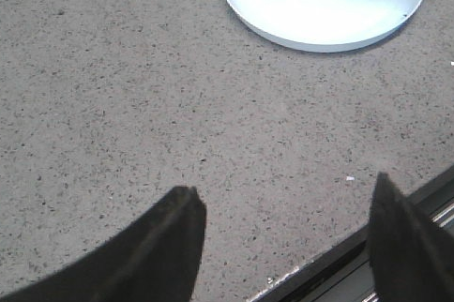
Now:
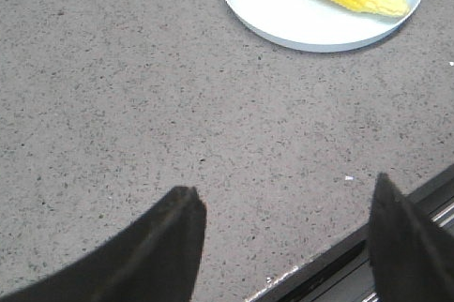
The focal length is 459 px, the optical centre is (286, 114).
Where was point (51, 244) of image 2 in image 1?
[51, 244]
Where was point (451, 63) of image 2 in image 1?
[452, 63]
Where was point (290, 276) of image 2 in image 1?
[291, 276]
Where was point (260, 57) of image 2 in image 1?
[261, 57]
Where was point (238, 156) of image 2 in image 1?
[239, 156]
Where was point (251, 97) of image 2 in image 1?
[252, 97]
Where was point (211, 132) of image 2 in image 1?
[212, 132]
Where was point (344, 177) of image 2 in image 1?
[345, 178]
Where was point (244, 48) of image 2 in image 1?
[245, 48]
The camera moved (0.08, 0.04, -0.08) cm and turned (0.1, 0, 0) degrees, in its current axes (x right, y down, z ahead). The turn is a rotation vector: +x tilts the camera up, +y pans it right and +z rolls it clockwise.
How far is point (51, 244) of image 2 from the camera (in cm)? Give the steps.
Same point in image 1: (51, 244)
Lens distortion: small
Corrected for the turn = (51, 244) rotated by (-0.1, 0, 0) degrees = (51, 245)
Parallax in y = 245 − 244 = 1 px, too small to triangulate
Depth by eye ≈ 28.6 cm
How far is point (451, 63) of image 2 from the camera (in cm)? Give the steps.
Same point in image 1: (452, 63)
Lens distortion: small
Corrected for the turn = (452, 63) rotated by (-0.1, 0, 0) degrees = (452, 64)
Parallax in x = 452 − 451 = 1 px, too small to triangulate
Depth by eye ≈ 37.1 cm
